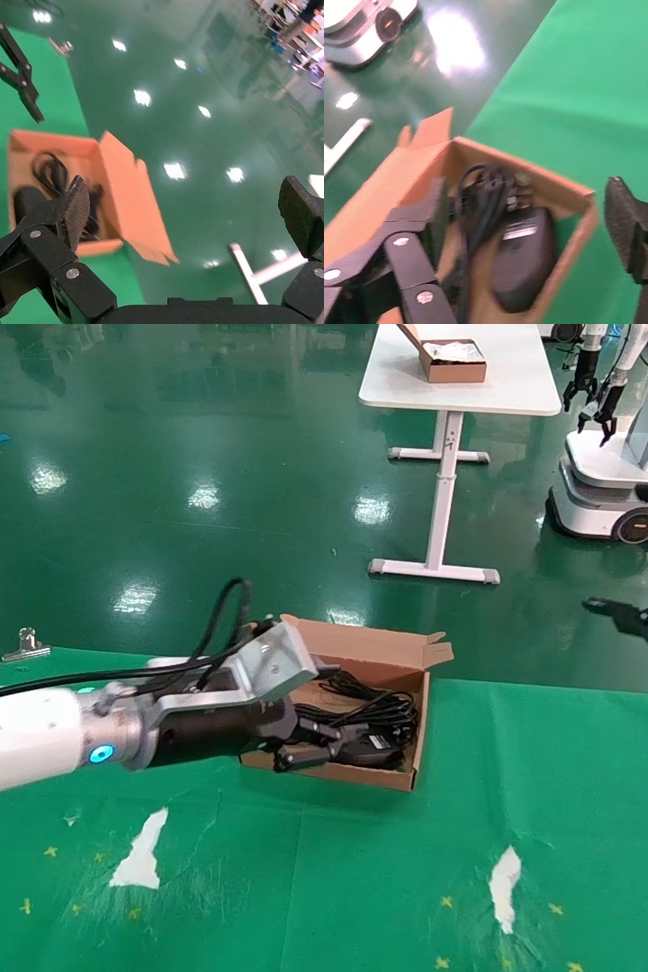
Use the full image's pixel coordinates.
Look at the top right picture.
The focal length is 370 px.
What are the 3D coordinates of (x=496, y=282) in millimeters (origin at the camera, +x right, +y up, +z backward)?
(9, -109, -328)

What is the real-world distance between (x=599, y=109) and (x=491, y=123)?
0.455 feet

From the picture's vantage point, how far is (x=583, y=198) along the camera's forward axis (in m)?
0.339

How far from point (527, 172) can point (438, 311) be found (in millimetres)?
293

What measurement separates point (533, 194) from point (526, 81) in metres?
0.190

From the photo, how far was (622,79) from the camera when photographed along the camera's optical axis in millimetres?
452

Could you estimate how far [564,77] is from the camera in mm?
490

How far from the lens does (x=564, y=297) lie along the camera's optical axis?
33.0 cm

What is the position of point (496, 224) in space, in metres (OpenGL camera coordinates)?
(0.012, -0.065, -0.380)

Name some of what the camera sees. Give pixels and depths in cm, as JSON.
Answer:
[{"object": "mouse", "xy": [524, 258], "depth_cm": 32.8}]

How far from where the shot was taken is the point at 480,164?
0.414m

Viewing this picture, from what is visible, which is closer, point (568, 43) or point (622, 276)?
point (622, 276)

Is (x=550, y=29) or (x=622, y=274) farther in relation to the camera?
(x=550, y=29)

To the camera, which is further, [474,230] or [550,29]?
[550,29]

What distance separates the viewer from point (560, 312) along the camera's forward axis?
324 mm

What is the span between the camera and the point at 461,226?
382 mm

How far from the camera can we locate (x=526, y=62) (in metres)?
0.536

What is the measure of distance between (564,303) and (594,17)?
40.6 cm
